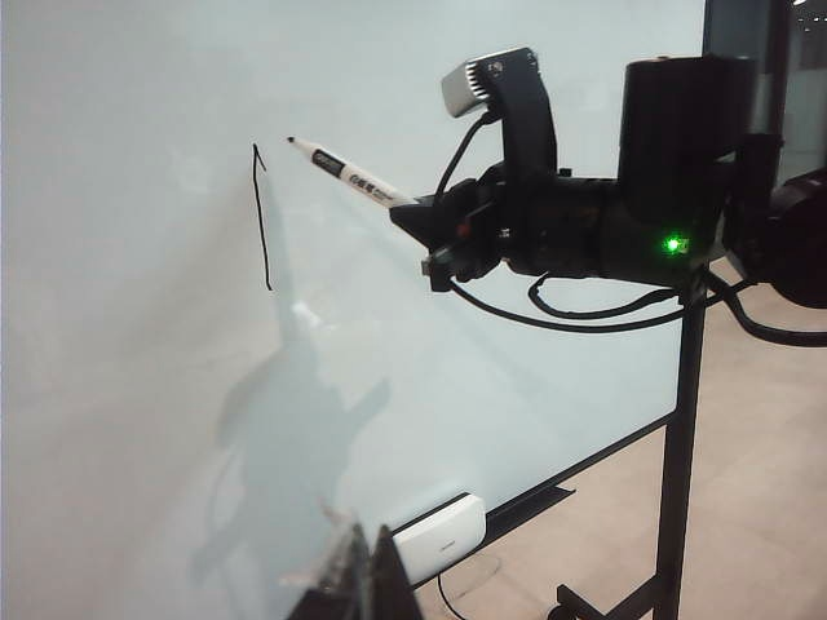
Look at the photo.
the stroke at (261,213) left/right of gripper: left
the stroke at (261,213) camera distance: 48cm
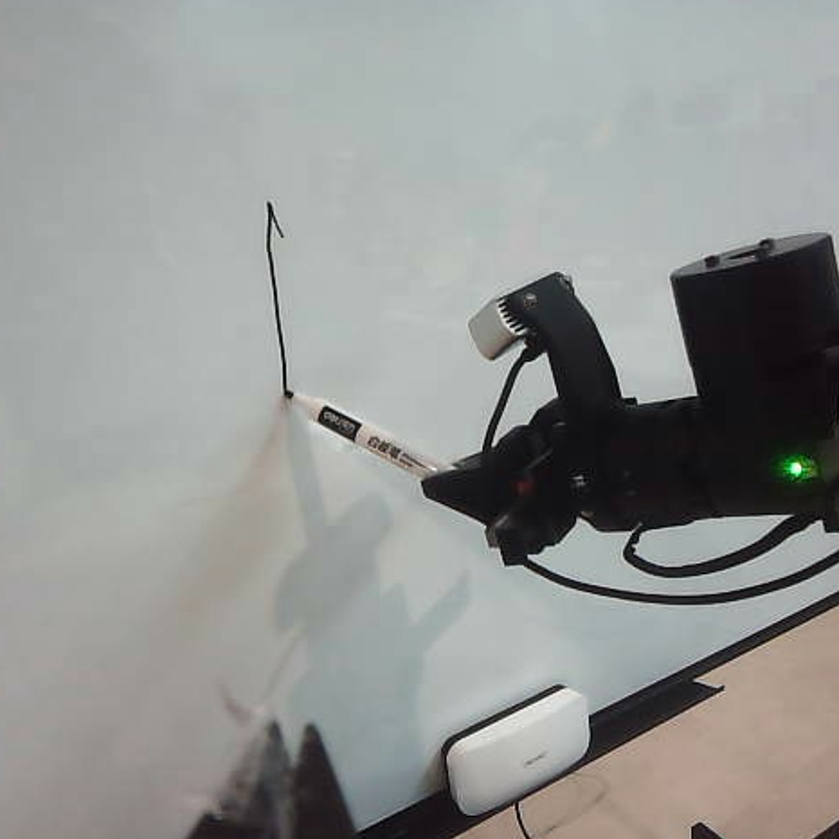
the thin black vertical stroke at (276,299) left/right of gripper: left
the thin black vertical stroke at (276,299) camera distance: 49cm
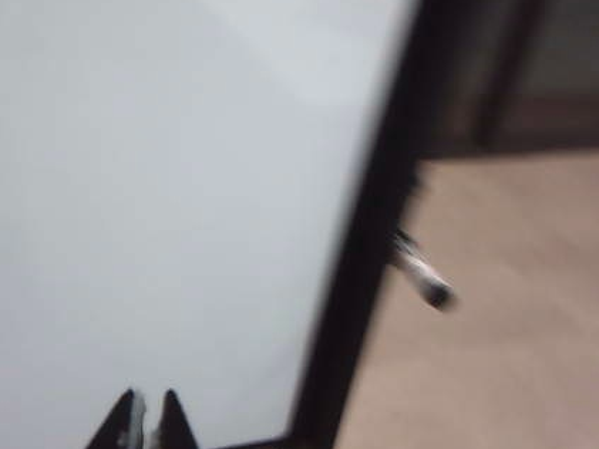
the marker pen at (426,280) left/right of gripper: right
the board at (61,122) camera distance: 32cm
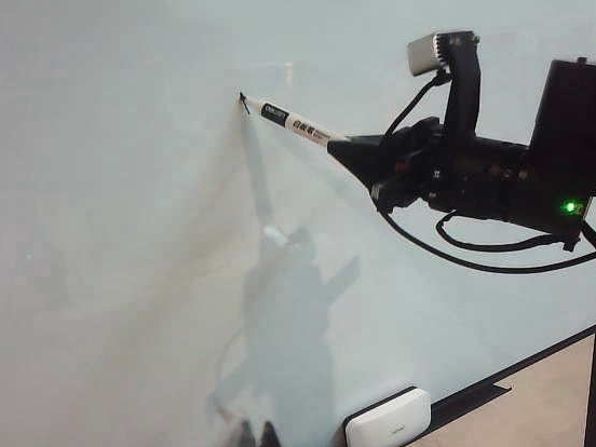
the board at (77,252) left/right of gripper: left
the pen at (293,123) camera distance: 46cm
